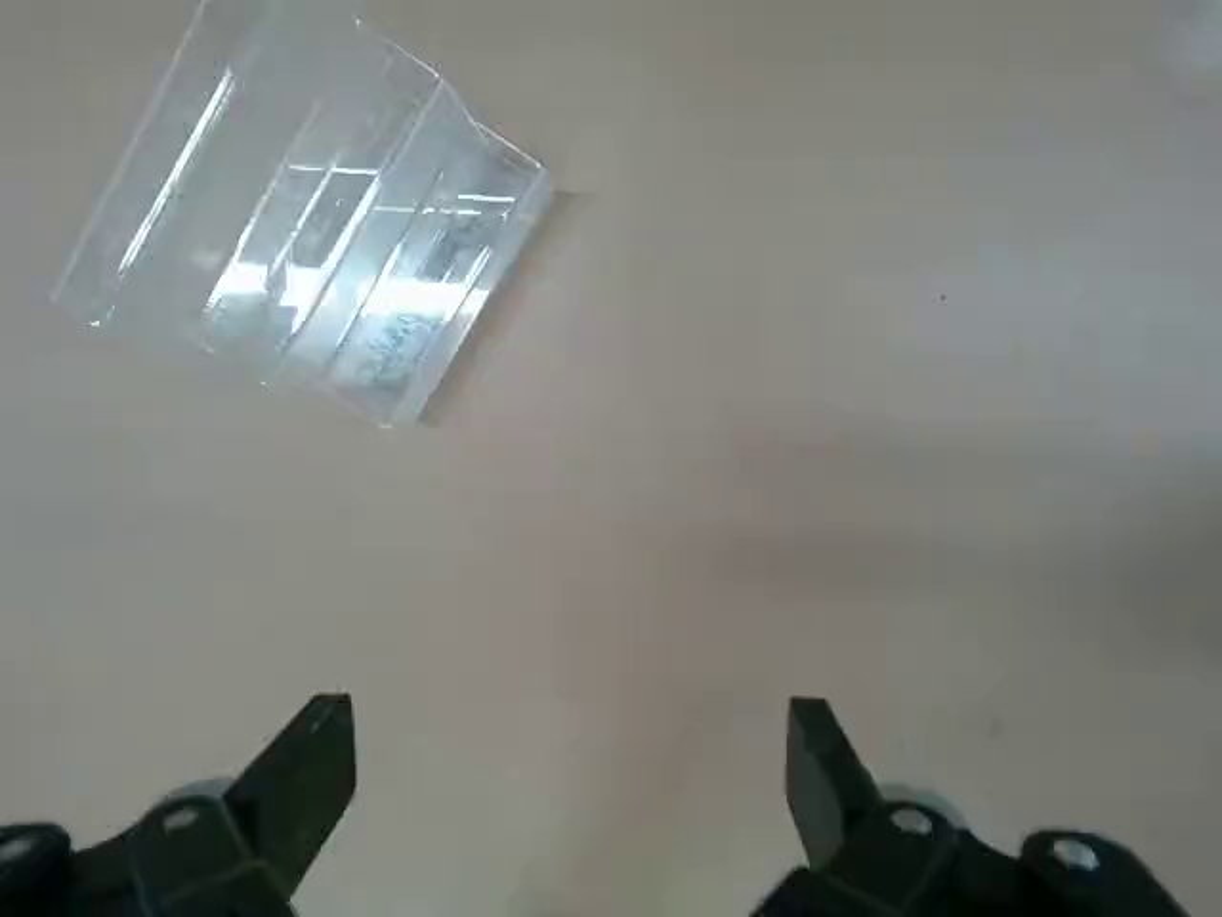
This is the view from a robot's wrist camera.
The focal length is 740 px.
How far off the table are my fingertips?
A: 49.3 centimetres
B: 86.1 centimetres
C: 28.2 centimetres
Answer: A
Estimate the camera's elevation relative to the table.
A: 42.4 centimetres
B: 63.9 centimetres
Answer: B
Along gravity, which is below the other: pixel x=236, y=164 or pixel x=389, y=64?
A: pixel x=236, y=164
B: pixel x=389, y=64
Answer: B
